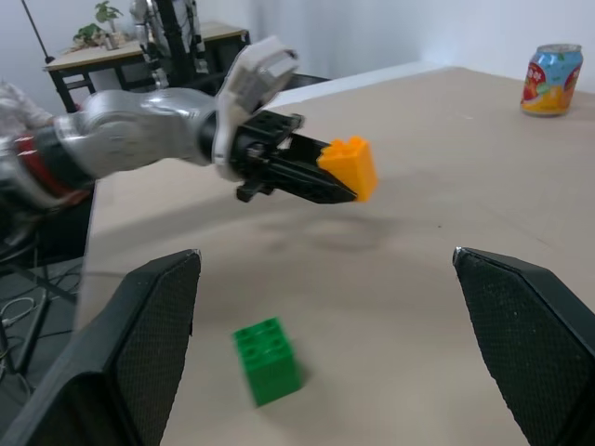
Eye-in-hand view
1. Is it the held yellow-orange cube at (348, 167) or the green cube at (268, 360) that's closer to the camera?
The green cube is nearer the lens.
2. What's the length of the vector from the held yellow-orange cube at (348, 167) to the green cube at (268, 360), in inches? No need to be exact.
About 5 in apart.
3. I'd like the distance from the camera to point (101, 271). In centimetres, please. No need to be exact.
That's 35 cm.
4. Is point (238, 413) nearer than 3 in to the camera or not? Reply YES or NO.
NO
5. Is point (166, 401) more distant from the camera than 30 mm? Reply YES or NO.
YES
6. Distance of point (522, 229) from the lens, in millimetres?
Approximately 318 mm.
